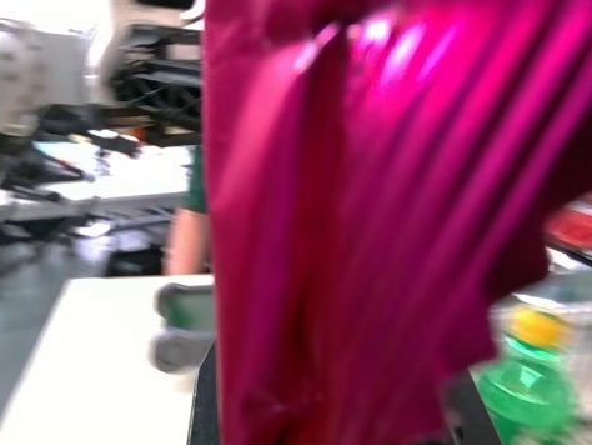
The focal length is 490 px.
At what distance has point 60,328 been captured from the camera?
0.55 m

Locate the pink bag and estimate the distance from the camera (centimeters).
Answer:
(371,226), 6.2 centimeters

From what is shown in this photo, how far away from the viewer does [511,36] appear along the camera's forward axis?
48 mm

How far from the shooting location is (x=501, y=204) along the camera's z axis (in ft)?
0.19

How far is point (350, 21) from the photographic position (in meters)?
0.07

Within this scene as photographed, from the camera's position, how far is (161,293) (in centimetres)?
49.2

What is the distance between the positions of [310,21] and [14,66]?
0.25 meters

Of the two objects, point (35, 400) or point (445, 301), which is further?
point (35, 400)

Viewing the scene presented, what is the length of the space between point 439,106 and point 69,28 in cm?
26.4

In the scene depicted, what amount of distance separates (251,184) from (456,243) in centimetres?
2.6

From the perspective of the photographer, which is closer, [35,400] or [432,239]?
[432,239]

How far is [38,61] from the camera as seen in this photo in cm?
26.1

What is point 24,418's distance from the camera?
0.41 m

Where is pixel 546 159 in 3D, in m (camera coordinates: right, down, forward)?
(0.024, -0.006, 0.048)

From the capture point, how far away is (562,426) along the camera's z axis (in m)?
0.28

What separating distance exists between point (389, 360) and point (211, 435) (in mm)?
26

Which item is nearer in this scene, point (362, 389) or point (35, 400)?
point (362, 389)

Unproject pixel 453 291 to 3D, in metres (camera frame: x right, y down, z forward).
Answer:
(0.019, 0.009, 0.061)
